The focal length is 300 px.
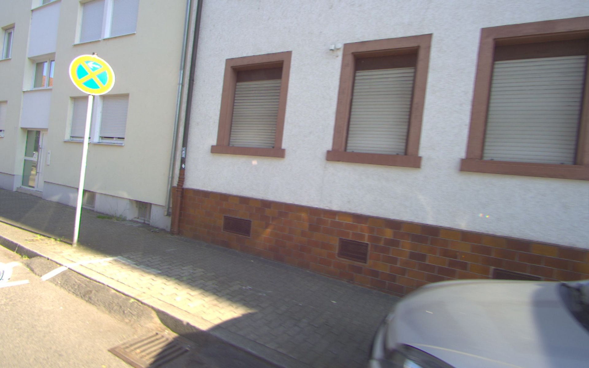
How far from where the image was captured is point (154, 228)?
7.03m

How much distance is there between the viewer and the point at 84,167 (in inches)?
335

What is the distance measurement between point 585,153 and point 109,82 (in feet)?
22.0

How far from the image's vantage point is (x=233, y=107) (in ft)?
20.1

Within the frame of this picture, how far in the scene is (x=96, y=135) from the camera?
840 cm

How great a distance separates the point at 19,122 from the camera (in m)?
10.6

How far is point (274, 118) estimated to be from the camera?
5679 mm

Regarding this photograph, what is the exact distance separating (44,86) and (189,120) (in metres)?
7.58

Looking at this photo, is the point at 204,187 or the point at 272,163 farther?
the point at 204,187

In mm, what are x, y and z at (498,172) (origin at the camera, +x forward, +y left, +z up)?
(3835, -2568, 242)

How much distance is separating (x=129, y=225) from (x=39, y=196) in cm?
540

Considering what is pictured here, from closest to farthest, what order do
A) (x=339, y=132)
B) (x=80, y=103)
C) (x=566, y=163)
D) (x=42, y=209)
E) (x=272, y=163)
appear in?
(x=566, y=163) → (x=339, y=132) → (x=272, y=163) → (x=42, y=209) → (x=80, y=103)

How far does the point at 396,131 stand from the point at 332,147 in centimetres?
101

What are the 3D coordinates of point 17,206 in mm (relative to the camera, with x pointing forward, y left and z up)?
(7934, 7293, -361)

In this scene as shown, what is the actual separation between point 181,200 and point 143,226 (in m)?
1.52

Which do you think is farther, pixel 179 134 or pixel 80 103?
pixel 80 103

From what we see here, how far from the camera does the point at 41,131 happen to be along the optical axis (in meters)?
10.2

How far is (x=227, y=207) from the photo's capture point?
19.2 ft

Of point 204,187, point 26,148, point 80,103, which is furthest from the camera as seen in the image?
point 26,148

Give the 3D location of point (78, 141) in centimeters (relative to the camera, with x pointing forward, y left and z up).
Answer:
(896, 642, 143)

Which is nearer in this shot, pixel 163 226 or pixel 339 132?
pixel 339 132

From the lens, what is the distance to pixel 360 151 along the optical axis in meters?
4.84

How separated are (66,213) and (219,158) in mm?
4834
